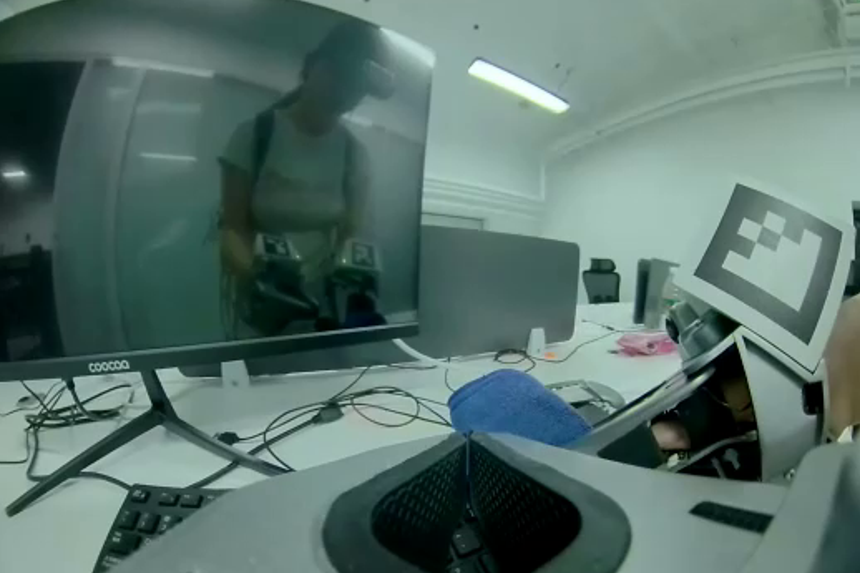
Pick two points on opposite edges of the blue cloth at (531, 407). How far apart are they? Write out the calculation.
True span: about 8.8 cm
Edge pixels: (453, 396), (578, 414)
Apparent span = sqrt((578 - 453)^2 + (414 - 396)^2) = 126 px
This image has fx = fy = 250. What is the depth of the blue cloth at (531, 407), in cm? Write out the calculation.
Depth = focal length * true span / apparent span = 250 * 8.8 / 126 = 17.5 cm
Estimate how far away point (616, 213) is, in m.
2.611
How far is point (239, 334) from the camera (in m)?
0.175
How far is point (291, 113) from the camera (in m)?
0.170
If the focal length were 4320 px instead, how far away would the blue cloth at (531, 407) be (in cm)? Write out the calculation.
Depth = focal length * true span / apparent span = 4320 * 8.8 / 126 = 301.7 cm
